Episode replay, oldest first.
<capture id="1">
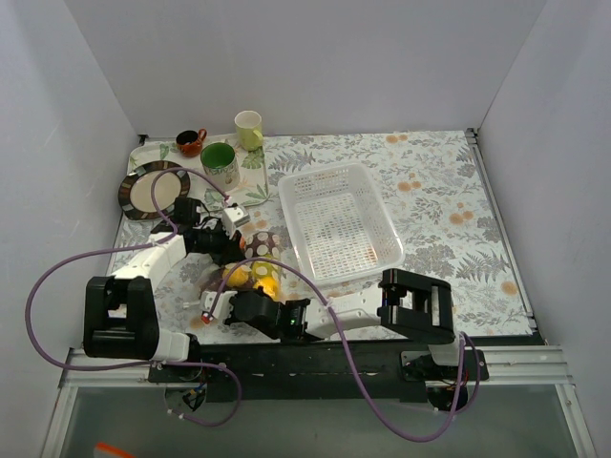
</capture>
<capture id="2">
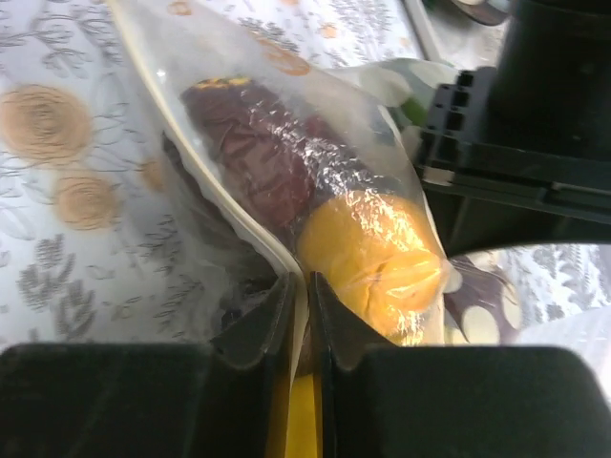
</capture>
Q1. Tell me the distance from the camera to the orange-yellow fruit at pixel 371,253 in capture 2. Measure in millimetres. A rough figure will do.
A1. roughly 139 mm

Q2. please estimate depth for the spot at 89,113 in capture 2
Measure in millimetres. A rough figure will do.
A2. roughly 189 mm

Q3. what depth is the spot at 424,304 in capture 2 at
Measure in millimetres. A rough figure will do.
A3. roughly 144 mm

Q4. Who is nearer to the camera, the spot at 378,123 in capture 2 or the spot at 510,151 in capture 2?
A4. the spot at 510,151 in capture 2

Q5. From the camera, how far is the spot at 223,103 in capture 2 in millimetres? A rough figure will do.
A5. roughly 160 mm

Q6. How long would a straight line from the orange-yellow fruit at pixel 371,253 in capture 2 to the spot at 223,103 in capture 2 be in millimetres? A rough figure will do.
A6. roughly 89 mm

